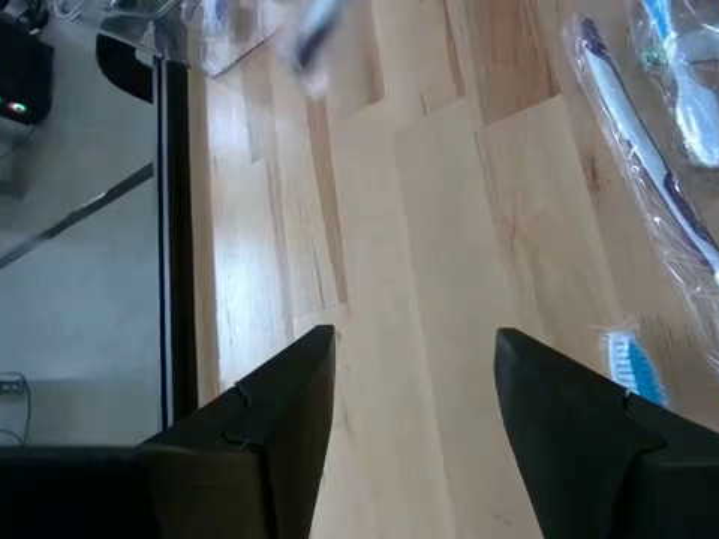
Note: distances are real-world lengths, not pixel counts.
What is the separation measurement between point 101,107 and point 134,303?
1.184 meters

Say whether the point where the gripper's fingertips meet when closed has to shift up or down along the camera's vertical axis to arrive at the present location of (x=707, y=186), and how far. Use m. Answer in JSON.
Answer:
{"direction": "up", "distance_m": 0.052}

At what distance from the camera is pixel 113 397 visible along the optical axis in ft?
6.763

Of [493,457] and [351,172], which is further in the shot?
[351,172]

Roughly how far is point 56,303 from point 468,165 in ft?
9.144

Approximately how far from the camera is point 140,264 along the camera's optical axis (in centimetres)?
210.6

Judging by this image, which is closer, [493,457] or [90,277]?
[493,457]

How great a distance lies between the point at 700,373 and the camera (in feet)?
0.568

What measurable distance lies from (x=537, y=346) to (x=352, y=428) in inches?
7.30

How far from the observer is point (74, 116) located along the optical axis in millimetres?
2776

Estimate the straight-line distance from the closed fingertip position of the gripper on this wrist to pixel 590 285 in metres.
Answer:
0.126

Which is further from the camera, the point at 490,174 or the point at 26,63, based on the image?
the point at 26,63

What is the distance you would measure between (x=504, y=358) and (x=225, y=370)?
26.8 cm

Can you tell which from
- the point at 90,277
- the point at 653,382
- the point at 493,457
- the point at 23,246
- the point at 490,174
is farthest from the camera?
the point at 23,246

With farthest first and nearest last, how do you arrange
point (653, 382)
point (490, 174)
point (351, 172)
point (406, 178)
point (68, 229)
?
point (68, 229), point (351, 172), point (406, 178), point (490, 174), point (653, 382)

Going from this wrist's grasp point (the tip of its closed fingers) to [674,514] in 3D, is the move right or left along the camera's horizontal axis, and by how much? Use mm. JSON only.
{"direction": "right", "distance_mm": 22}

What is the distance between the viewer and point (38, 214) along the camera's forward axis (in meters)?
2.836

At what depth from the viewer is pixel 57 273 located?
8.391 ft

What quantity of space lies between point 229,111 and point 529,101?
23.7 cm

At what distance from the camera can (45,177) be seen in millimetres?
2870

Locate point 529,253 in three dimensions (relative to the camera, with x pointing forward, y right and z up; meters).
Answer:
(0.220, 0.078, 0.007)

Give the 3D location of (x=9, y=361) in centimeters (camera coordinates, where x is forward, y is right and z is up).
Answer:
(272.9, -194.2, -51.3)

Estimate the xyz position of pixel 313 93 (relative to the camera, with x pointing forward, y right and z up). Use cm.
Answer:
(32.5, -3.0, 11.7)

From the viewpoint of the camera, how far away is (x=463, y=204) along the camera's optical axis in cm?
24.4

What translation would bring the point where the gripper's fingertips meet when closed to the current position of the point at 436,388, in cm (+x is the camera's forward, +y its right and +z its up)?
(12.7, 2.4, -3.8)

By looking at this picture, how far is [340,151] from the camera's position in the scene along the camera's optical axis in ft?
0.988

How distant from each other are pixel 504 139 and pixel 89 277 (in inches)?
99.49
